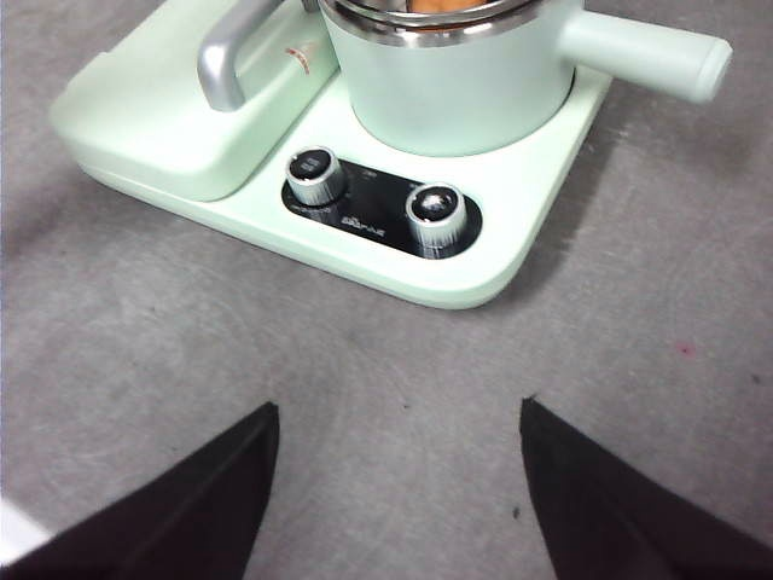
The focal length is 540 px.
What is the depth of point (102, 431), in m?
0.346
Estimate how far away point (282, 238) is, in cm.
33.8
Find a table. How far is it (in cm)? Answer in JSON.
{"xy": [676, 400], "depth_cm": 29.7}
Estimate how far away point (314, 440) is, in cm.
31.9
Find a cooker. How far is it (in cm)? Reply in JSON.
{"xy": [399, 259], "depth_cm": 30.9}
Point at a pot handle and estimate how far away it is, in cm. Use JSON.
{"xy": [646, 54], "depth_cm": 27.8}
